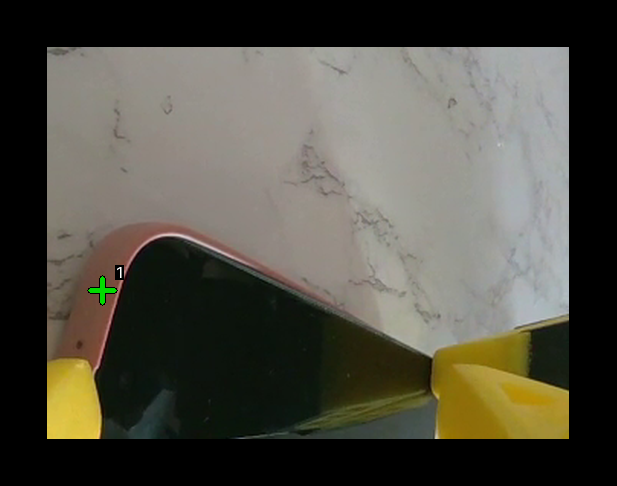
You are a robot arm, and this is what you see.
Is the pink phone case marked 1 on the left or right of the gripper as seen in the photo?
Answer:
Left.
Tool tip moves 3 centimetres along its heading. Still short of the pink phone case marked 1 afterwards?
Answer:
No.
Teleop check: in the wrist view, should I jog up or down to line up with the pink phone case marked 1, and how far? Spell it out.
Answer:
Up one centimetre.
